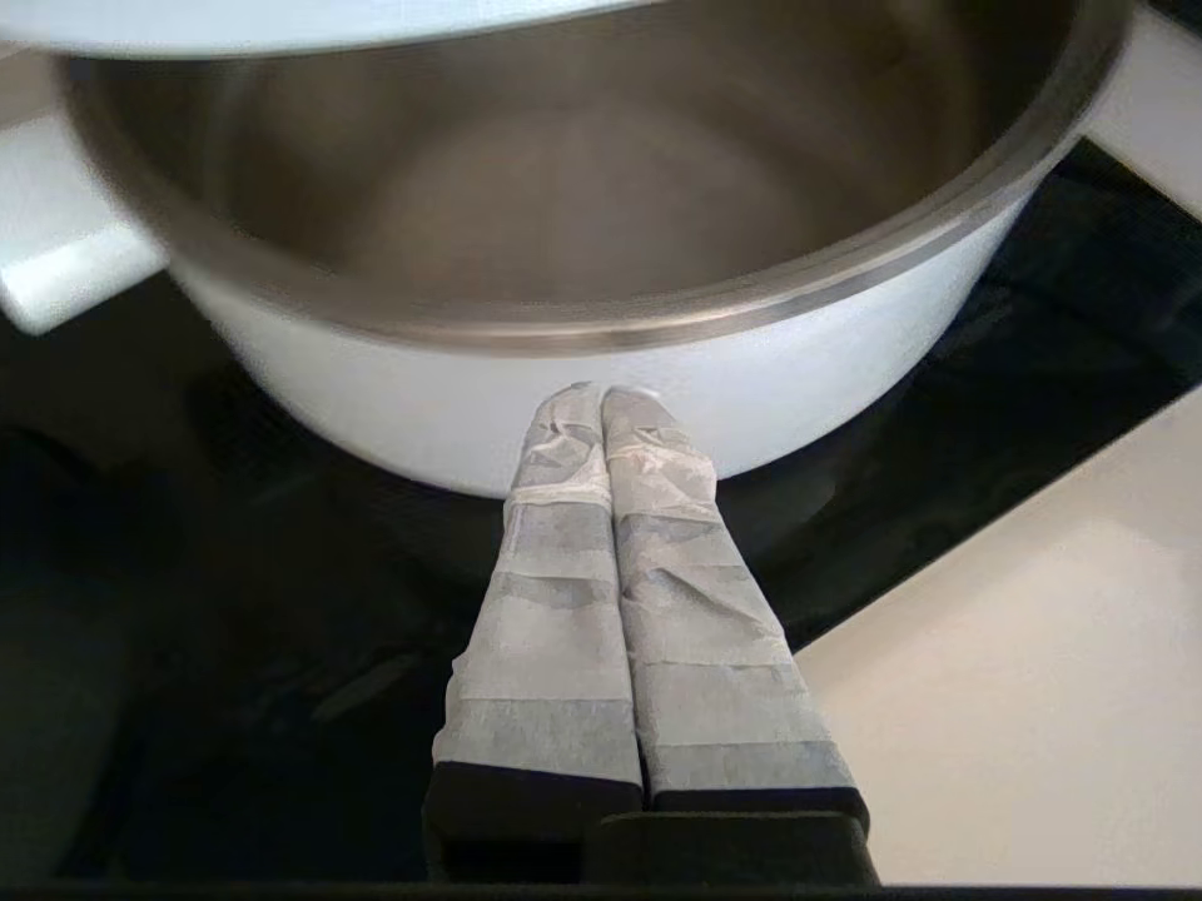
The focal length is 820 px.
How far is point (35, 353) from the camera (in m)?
0.328
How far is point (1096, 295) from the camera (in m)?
0.314
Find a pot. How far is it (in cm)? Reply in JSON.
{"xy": [678, 198], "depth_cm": 33.8}
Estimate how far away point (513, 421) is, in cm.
22.4
